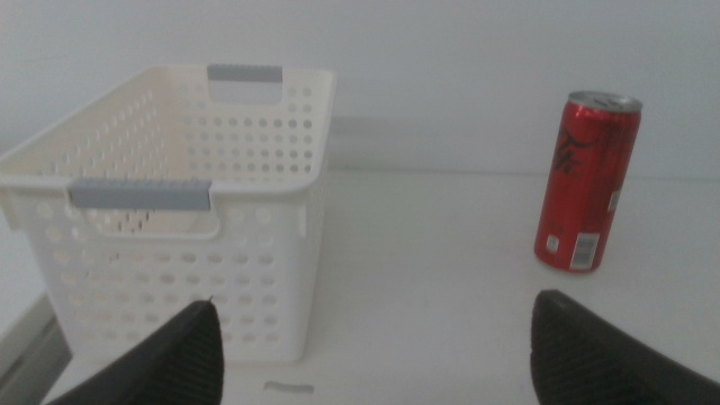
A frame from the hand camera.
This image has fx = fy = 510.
**Question:** Give the true size of the red can along its longest axis.
(A) 8.0 centimetres
(B) 14.6 centimetres
(C) 4.4 centimetres
**Answer:** B

**Question:** The red can is how far from the camera?
(A) 56.7 centimetres
(B) 36.8 centimetres
(C) 87.4 centimetres
**Answer:** B

